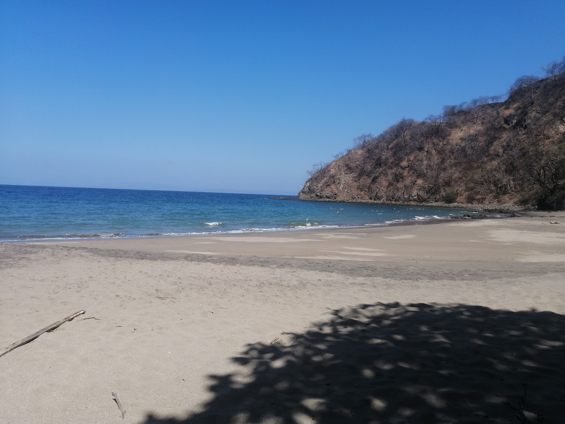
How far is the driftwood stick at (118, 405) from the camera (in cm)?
305.5
